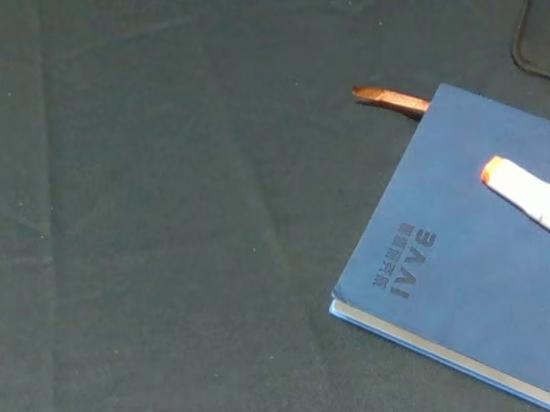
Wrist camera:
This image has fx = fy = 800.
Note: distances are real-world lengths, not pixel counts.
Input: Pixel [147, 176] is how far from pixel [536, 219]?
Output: 20.1 cm
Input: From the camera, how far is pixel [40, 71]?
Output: 47.6 cm
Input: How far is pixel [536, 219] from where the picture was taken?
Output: 39.8 cm
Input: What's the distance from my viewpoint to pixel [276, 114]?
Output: 46.1 cm
